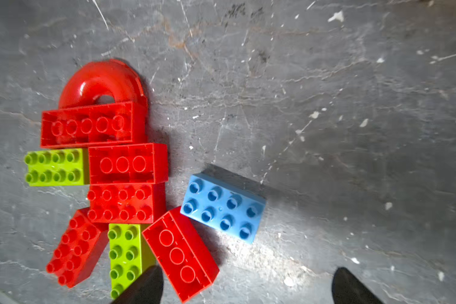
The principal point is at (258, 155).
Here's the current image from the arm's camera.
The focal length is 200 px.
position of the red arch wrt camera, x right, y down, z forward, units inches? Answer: -5.1, -2.7, 7.3
